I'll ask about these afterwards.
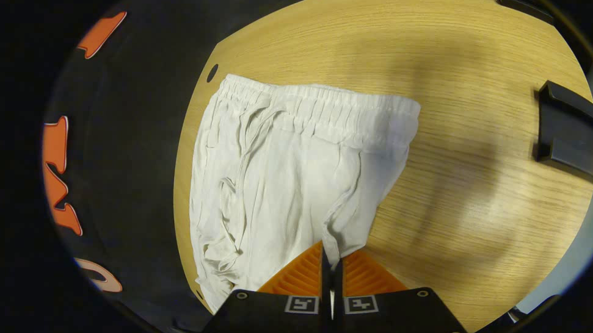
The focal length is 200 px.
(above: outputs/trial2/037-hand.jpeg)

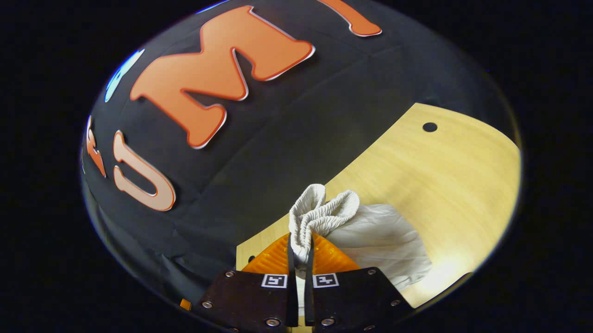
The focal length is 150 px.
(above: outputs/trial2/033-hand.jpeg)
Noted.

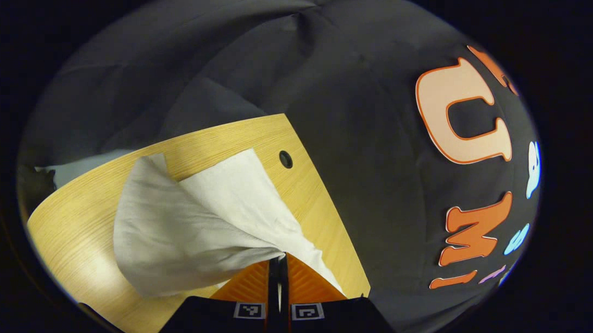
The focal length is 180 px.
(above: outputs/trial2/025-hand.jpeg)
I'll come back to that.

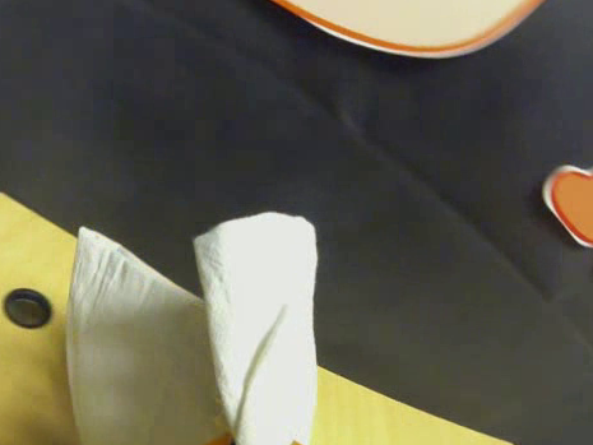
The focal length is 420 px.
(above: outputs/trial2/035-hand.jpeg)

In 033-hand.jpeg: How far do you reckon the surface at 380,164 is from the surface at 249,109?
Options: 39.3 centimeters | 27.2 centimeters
39.3 centimeters
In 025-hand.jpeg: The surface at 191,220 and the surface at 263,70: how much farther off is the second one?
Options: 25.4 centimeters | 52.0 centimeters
25.4 centimeters
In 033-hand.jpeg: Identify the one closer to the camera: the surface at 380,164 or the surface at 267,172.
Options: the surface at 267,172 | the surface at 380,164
the surface at 380,164
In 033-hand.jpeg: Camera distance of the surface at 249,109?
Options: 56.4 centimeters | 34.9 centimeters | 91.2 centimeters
34.9 centimeters
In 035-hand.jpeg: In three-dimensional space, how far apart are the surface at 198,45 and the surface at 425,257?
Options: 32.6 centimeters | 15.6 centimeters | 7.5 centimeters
32.6 centimeters
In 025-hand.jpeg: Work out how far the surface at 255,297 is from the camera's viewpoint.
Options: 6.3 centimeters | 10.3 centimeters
6.3 centimeters
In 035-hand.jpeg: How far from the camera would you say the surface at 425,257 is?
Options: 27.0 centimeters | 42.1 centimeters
42.1 centimeters
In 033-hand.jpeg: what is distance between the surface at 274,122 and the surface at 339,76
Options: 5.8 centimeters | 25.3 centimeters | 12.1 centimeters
25.3 centimeters
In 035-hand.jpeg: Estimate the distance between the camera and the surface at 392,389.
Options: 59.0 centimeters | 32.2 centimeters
59.0 centimeters
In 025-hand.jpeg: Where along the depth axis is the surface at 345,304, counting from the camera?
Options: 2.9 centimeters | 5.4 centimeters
5.4 centimeters
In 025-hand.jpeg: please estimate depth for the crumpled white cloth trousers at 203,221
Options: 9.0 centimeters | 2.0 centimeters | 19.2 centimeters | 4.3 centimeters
19.2 centimeters
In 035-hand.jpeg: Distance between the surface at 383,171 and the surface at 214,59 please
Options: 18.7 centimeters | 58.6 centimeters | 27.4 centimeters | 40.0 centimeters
18.7 centimeters
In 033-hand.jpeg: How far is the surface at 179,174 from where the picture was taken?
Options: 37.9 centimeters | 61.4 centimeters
37.9 centimeters
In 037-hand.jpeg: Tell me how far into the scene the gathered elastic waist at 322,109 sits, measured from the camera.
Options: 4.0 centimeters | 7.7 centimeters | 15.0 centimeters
15.0 centimeters
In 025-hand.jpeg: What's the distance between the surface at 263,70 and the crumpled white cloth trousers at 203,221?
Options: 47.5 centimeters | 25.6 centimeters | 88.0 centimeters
47.5 centimeters
